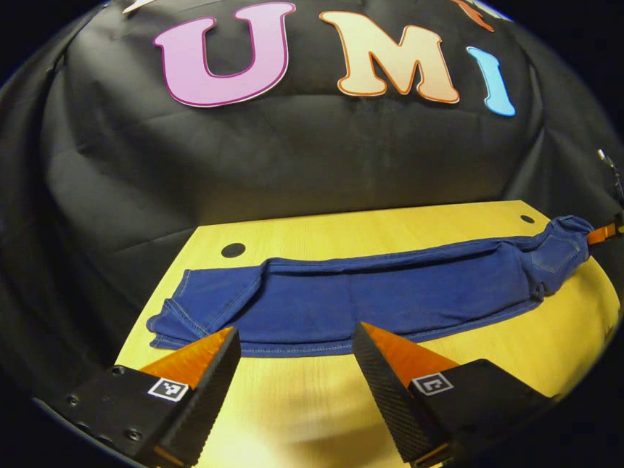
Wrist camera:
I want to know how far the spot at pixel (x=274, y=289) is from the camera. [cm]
35.4 cm
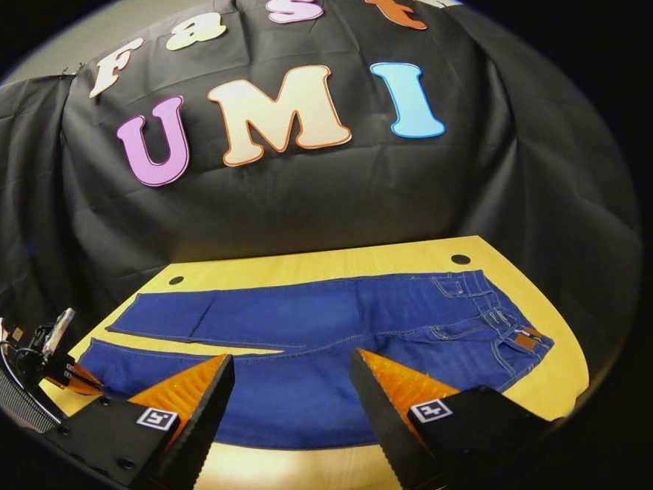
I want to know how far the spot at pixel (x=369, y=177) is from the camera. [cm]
64.7 cm
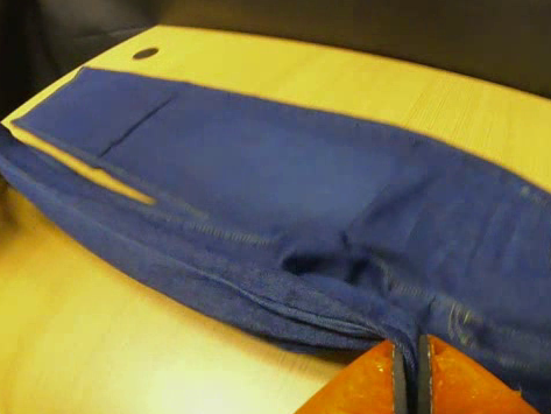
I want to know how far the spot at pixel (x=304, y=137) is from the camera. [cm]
40.4 cm
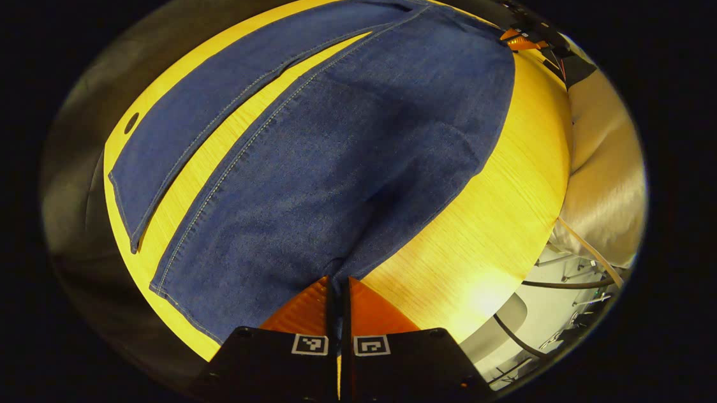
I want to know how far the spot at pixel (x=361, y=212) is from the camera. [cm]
13.7 cm
